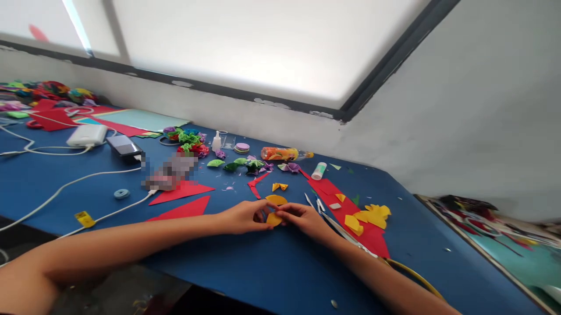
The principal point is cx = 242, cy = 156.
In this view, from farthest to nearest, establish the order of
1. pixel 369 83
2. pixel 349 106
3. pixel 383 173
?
pixel 383 173 → pixel 349 106 → pixel 369 83

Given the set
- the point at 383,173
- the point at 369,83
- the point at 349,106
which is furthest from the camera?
the point at 383,173

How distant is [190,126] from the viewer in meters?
0.665

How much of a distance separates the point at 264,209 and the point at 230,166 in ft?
0.588

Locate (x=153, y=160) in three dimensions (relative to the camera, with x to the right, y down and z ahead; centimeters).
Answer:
(-27.6, 1.5, 42.8)

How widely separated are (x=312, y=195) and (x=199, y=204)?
0.313 m

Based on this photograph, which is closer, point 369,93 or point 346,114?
point 369,93

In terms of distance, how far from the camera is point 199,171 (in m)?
0.413

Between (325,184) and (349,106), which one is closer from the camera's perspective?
(325,184)

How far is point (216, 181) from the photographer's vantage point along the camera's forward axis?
38.5 centimetres

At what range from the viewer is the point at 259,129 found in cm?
65.1

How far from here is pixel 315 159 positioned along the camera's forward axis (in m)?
0.594

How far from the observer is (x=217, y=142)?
18.92 inches

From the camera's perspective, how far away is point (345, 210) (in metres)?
0.374

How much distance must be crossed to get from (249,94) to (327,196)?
556mm

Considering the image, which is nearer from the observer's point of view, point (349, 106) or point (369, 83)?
point (369, 83)

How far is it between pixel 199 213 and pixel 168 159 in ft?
0.821

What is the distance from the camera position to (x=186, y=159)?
17.57 inches

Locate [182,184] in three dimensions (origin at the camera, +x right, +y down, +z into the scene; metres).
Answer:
(-0.157, 0.096, 0.366)

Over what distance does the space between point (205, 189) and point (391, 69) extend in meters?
0.708

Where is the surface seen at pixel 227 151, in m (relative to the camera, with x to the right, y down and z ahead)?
(-0.058, -0.024, 0.528)

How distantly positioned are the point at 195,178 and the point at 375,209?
50.7cm

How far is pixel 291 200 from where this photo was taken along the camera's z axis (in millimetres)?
370
